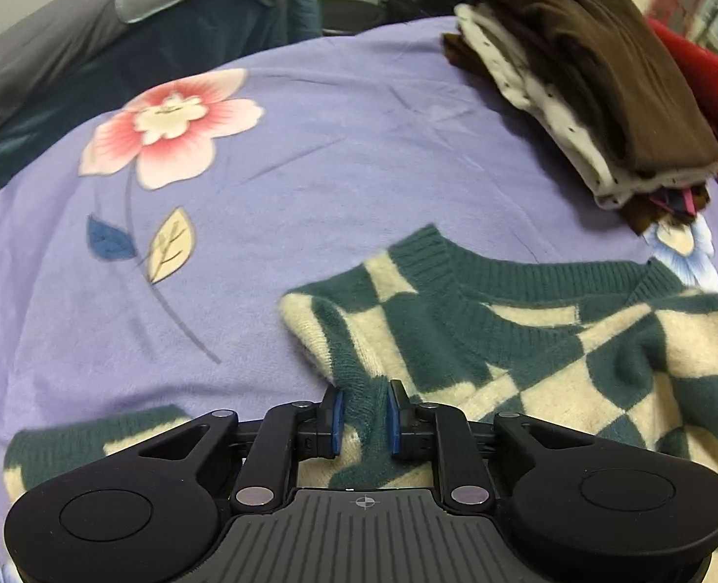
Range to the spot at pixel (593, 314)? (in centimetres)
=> 17.5 centimetres
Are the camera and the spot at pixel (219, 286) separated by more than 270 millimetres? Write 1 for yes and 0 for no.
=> 0
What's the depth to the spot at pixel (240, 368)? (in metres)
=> 0.159 metres
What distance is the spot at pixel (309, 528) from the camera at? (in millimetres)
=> 54 millimetres
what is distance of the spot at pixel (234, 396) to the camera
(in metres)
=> 0.152 metres
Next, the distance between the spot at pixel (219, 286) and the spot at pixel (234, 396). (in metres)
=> 0.058 metres
